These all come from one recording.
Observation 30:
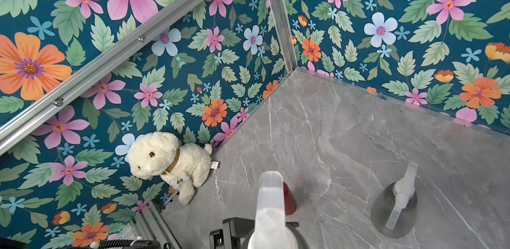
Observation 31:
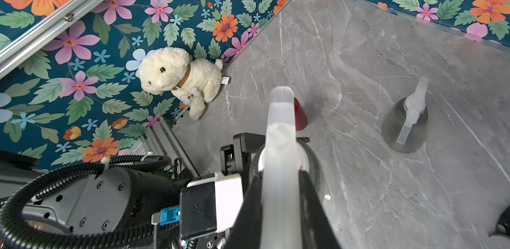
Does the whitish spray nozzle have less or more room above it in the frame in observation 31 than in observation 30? less
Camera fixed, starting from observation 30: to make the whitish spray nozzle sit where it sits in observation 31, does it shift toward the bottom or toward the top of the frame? toward the top
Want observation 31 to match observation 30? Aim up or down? up
